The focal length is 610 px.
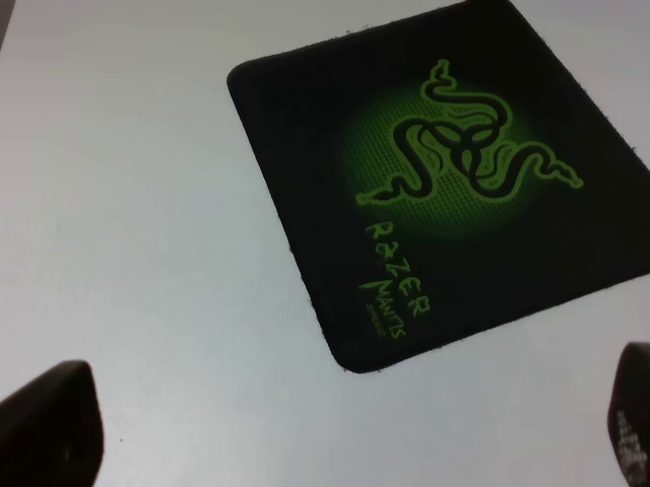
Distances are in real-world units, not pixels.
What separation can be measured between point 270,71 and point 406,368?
0.269 metres

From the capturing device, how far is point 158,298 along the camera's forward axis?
39.9 centimetres

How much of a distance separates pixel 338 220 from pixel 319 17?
0.210m

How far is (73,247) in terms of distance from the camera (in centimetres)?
42.3

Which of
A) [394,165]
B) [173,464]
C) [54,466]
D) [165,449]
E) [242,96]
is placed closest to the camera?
[54,466]

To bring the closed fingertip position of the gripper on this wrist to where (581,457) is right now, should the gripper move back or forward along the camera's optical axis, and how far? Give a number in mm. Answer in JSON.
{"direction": "back", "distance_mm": 18}

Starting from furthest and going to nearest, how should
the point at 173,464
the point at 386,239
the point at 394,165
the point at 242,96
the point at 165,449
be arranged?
the point at 242,96
the point at 394,165
the point at 386,239
the point at 173,464
the point at 165,449

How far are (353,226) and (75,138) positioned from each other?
22.8 cm

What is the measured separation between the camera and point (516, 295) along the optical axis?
15.17 inches

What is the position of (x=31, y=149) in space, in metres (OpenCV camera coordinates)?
(-0.226, -0.074, 0.470)

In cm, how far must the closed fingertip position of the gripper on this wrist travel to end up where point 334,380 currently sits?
24.6

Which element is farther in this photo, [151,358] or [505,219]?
[505,219]

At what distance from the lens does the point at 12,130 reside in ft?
1.576

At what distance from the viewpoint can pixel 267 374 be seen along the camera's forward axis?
36.9 cm

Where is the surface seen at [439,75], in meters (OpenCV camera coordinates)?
(0.085, -0.135, 0.487)

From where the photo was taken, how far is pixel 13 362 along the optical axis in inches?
15.01

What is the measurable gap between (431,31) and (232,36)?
167 mm

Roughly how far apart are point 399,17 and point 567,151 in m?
0.187

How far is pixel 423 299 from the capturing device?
387mm

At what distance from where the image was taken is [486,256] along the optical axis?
401 millimetres

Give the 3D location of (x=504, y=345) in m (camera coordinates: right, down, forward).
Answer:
(0.104, 0.059, 0.371)

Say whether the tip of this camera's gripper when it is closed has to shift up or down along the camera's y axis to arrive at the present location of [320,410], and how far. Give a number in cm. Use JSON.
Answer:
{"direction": "down", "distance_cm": 6.4}

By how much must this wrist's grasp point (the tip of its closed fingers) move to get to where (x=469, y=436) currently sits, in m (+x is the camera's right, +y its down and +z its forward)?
(0.074, 0.075, 0.221)

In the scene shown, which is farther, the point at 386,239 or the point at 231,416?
the point at 386,239

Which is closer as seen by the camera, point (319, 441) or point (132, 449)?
point (132, 449)

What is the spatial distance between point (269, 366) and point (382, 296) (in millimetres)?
82

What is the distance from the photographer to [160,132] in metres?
0.473
